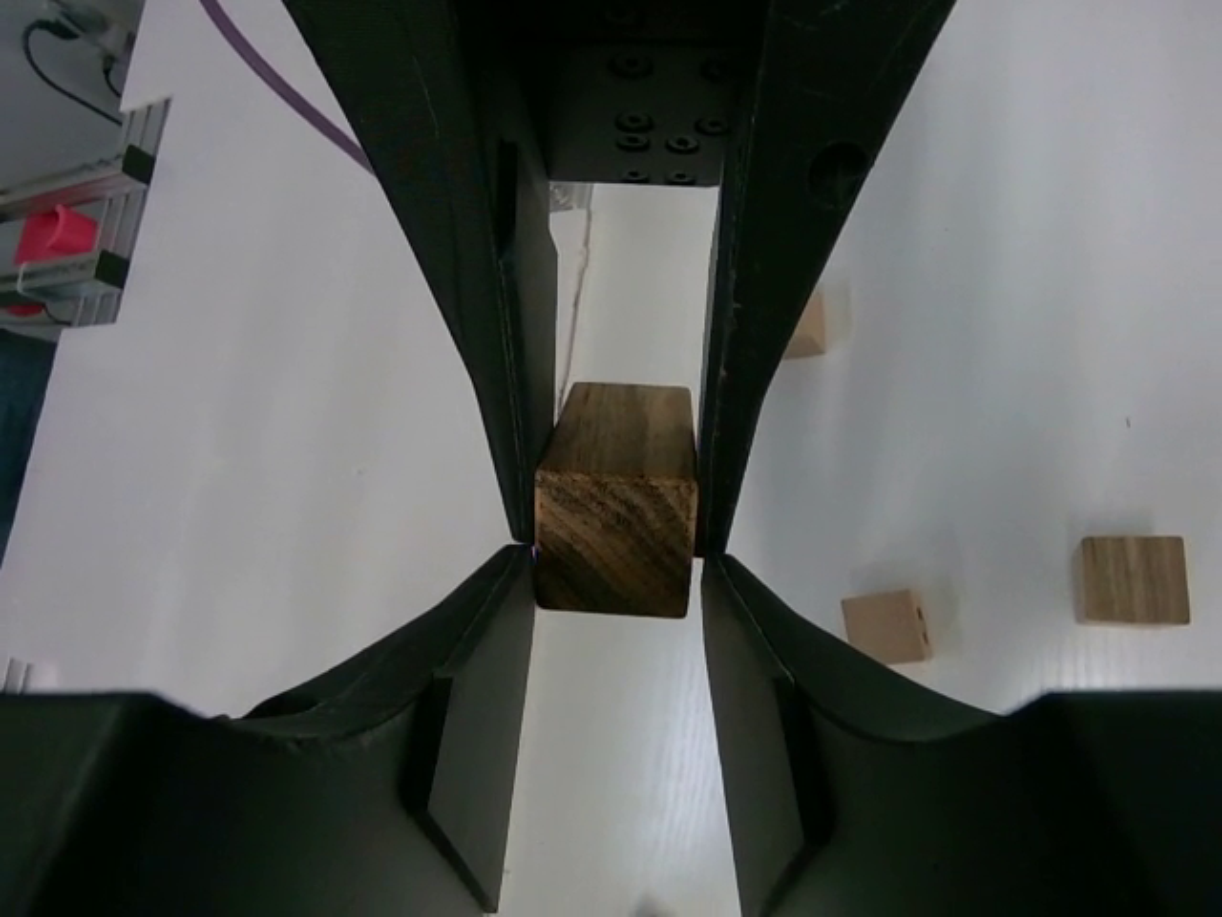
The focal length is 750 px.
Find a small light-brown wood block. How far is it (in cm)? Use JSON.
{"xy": [617, 469], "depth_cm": 14.0}
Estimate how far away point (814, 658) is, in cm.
9.1
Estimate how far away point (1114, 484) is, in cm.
31.1
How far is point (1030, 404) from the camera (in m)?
0.333
